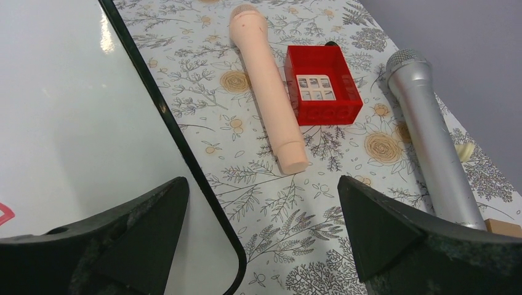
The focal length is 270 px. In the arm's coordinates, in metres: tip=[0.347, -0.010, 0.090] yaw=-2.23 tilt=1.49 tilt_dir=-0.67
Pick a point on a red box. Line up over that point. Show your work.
Red box: pixel (310, 59)
Where the gripper would land: (256, 232)
Offset right in the picture ~ 0.063 m
Offset up in the picture ~ 0.207 m
Picture right, in the arm's axes = (cos(yaw), sin(yaw)) = (cos(-2.23), sin(-2.23)) = (-0.612, -0.790)
Picture up, in the arm's axes = (-sin(yaw), cos(yaw)) = (0.790, -0.612)
Move = offset right * picture right + offset up * picture up = 0.063 * (-0.612, -0.790) + 0.207 * (0.790, -0.612) = (0.125, -0.176) m
New position = tip + move = (0.347, -0.010) + (0.125, -0.176) = (0.472, -0.186) m
Distance to move = sqrt(0.125**2 + (-0.176)**2) = 0.216 m
Lined up before the move (within 0.02 m)? 0.216 >= 0.02, so no
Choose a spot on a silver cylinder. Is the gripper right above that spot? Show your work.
Silver cylinder: pixel (410, 79)
Where the gripper would land: (256, 232)
Offset right in the picture ~ 0.165 m
Offset up in the picture ~ 0.158 m
Picture right, in the arm's axes = (cos(yaw), sin(yaw)) = (cos(-2.23), sin(-2.23)) = (-0.612, -0.790)
Picture up, in the arm's axes = (-sin(yaw), cos(yaw)) = (0.790, -0.612)
Move = offset right * picture right + offset up * picture up = 0.165 * (-0.612, -0.790) + 0.158 * (0.790, -0.612) = (0.024, -0.227) m
New position = tip + move = (0.347, -0.010) + (0.024, -0.227) = (0.371, -0.237) m
Distance to move = sqrt(0.024**2 + (-0.227)**2) = 0.228 m
Lined up (within 0.02 m)? 0.228 >= 0.02, so no
